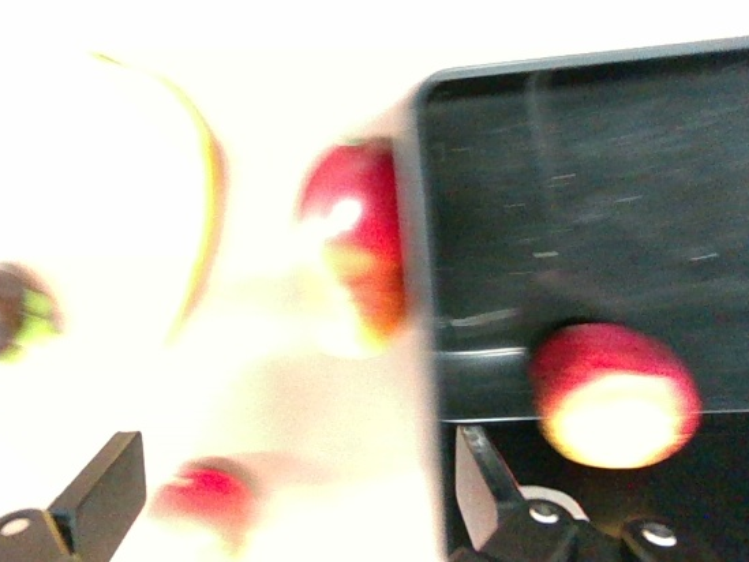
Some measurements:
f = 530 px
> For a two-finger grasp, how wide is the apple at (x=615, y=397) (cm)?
7.4 centimetres.
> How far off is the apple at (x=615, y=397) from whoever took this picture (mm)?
257 millimetres.
